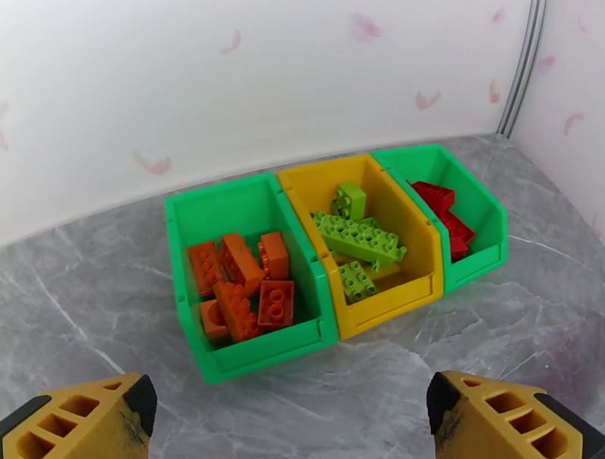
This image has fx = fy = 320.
The gripper's remaining advance to be level with the containers @ (261,354) is 12 centimeters.
I need to move sideways to line up with the containers @ (261,354), and the move is 3 centimeters to the left.
